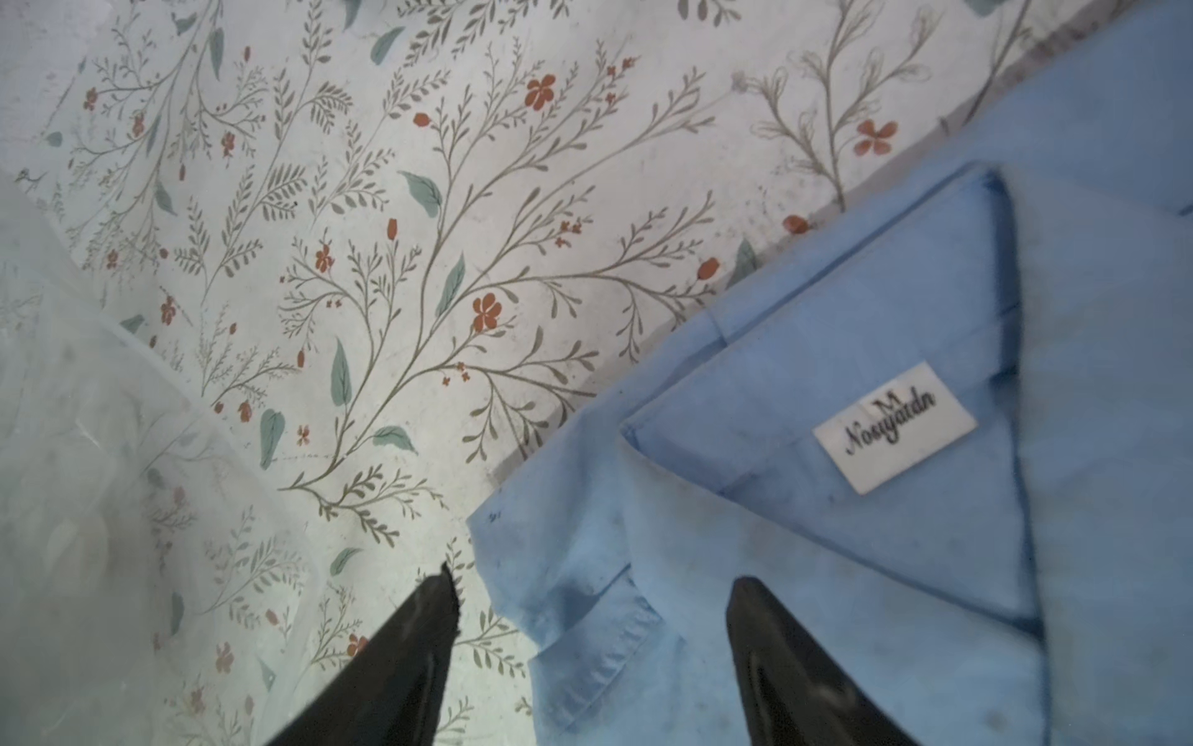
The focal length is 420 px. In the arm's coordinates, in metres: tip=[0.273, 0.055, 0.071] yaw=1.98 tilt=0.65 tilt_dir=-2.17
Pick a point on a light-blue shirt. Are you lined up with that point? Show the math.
Light-blue shirt: at (991, 592)
Where the gripper would land if lowered straight down: (643, 544)
Error right in the image ≈ 0.090 m
Error up in the image ≈ -0.002 m
Image right, in the arm's axes = (cos(yaw), sin(yaw)) = (cos(1.98), sin(1.98)) = (-0.398, 0.917)
Image up, in the arm's axes = (-sin(yaw), cos(yaw)) = (-0.917, -0.398)
Move = error right · image right + error up · image up = 0.090 · (-0.398, 0.917) + (-0.002) · (-0.917, -0.398) = (-0.034, 0.083) m
Target = tip + move = (0.273, 0.055) + (-0.034, 0.083) = (0.239, 0.138) m
Distance to move = √((-0.034)² + 0.083²) = 0.090 m
Lined up (within 0.02 m)? 0.090 ≥ 0.02, so no
